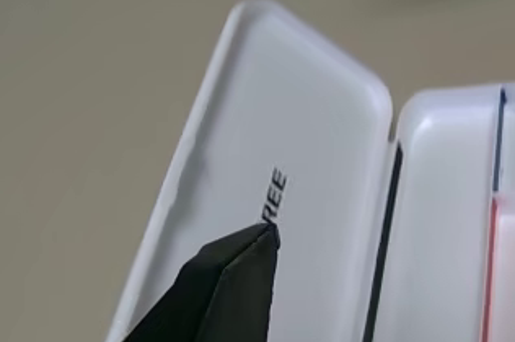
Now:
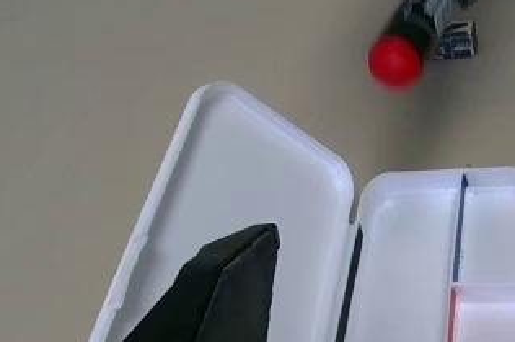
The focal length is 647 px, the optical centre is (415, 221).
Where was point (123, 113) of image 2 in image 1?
[162, 47]
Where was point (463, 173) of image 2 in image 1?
[502, 88]
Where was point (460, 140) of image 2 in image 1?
[498, 60]
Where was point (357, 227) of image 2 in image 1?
[397, 145]
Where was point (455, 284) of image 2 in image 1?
[495, 194]
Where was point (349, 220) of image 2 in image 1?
[388, 140]
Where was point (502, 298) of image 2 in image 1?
out of view
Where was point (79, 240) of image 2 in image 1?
[126, 168]
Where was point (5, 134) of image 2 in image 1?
[50, 72]
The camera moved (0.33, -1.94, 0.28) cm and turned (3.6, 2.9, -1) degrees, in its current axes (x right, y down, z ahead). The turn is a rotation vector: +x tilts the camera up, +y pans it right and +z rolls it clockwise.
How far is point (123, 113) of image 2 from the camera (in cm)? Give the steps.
Match in image 1: (162, 47)
Lens distortion: small
Corrected for the turn = (162, 47) rotated by (-3.6, -2.9, 1) degrees = (130, 82)
Shift in y = 82 − 113 = -31 px
Pixels from centre = 82 − 221 = -139 px
Depth = (focal length × move down − pixels from centre × move ahead) / shift = (647 × (-1.94) − (-139) × 0.28) / (-31) = (-1255.18 − (-38.92)) / (-31) = -1216.26 / (-31) = 39.2 cm
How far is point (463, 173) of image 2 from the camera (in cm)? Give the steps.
Match in image 1: (502, 88)
Lens distortion: small
Corrected for the turn = (502, 88) rotated by (-3.6, -2.9, 1) degrees = (470, 132)
Shift in y = 132 − 173 = -41 px
Pixels from centre = 132 − 221 = -89 px
Depth = (focal length × move down − pixels from centre × move ahead) / shift = (647 × (-1.94) − (-89) × 0.28) / (-41) = (-1255.18 − (-24.92)) / (-41) = -1230.26 / (-41) = 30.0 cm
